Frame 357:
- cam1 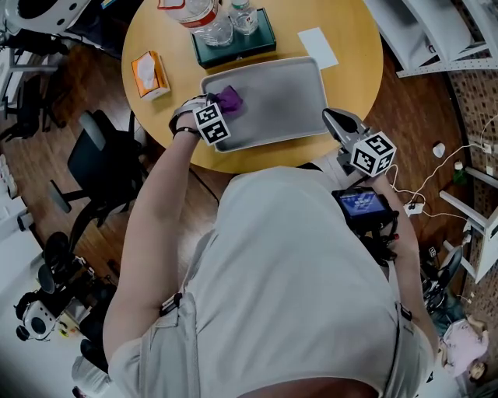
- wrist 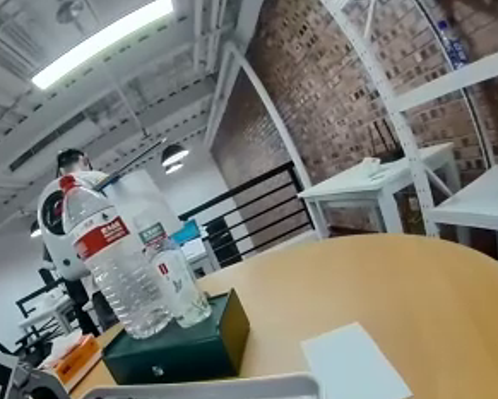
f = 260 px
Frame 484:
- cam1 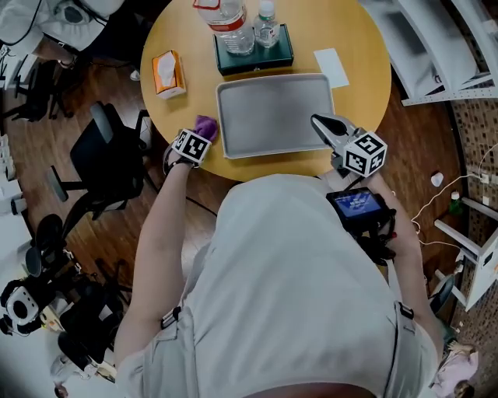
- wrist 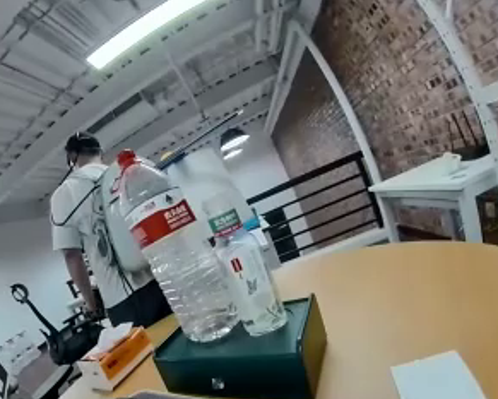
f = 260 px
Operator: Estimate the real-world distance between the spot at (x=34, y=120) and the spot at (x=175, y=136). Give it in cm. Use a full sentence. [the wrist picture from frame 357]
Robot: A string stretched from the spot at (x=34, y=120) to the spot at (x=175, y=136) would measure 255 cm.
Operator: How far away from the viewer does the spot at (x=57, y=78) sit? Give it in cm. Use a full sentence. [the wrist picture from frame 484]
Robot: The spot at (x=57, y=78) lies at roughly 213 cm from the camera.
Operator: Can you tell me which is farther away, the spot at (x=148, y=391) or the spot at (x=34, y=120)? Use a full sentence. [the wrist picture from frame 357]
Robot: Out of the spot at (x=148, y=391) and the spot at (x=34, y=120), the one further from the camera is the spot at (x=34, y=120).
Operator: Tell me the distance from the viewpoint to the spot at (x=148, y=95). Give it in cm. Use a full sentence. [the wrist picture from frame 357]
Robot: The z-distance from the camera to the spot at (x=148, y=95) is 367 cm.
